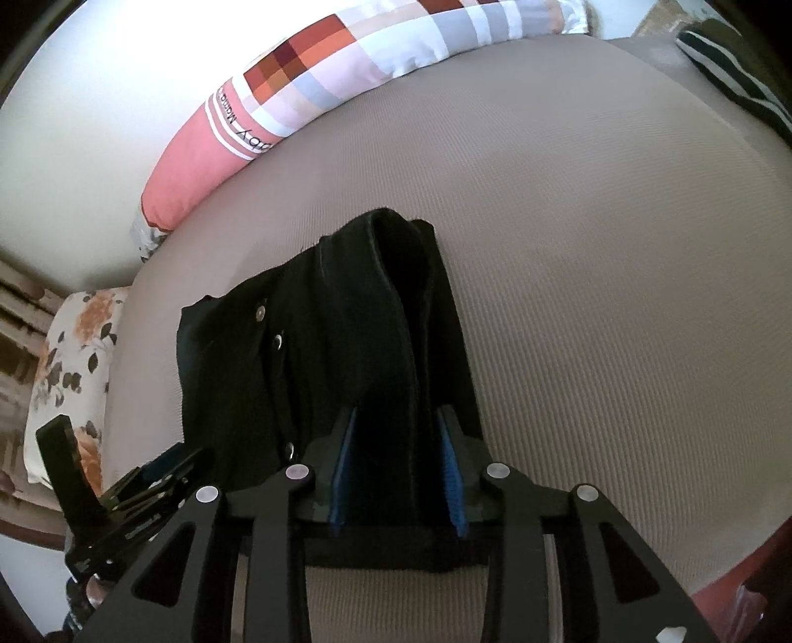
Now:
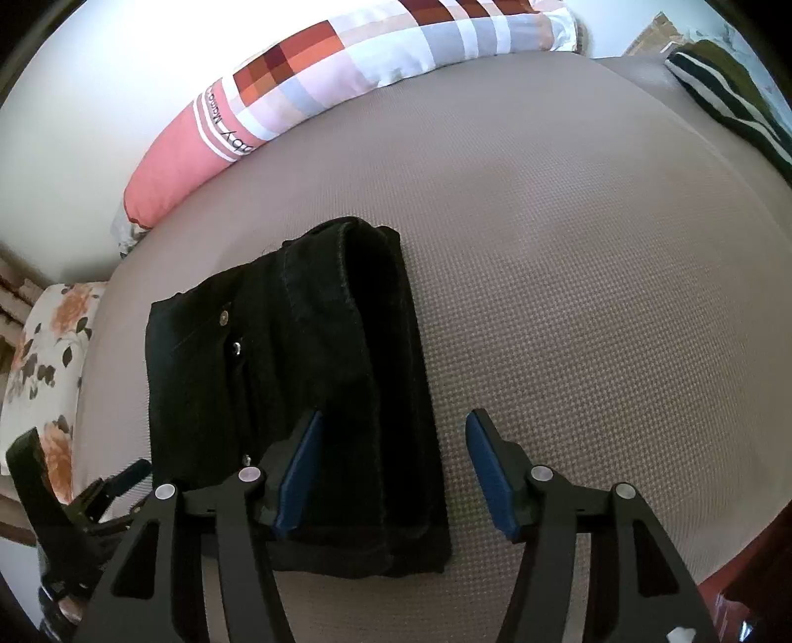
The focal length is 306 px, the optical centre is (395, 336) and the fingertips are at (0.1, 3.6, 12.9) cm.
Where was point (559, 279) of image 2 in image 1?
[595, 270]
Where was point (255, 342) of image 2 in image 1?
[294, 337]
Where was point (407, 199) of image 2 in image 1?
[436, 192]
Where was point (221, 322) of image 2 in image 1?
[257, 318]
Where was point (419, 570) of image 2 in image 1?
[462, 562]
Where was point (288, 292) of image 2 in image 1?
[328, 286]
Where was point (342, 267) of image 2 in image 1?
[378, 260]
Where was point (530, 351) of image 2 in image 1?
[572, 343]
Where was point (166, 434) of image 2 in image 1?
[200, 434]
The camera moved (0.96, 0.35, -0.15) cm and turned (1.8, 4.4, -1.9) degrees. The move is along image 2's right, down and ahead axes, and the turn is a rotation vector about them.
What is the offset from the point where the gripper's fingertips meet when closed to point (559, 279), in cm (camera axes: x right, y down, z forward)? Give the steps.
Match in image 1: (595, 270)
Lens distortion: too large to triangulate
Depth by eye: about 15.6 cm
Right of the camera: about 9.5 cm
Down from the camera: about -3.3 cm
From the fingertips = (right, down, depth) - fingertips = (9.5, -3.3, 15.6) - (0.1, 3.6, 12.9) = (9.4, -6.9, 2.7) cm
Between the fingers? no
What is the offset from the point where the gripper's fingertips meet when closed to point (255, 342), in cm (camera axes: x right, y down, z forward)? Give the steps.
Match in image 1: (294, 337)
Lens distortion: too large to triangulate
Depth by eye: about 15.4 cm
Right of the camera: about -7.6 cm
Down from the camera: about 0.3 cm
From the fingertips = (right, down, depth) - fingertips = (-7.6, 0.3, 15.4) - (0.1, 3.6, 12.9) = (-7.7, -3.3, 2.5) cm
Between the fingers? no
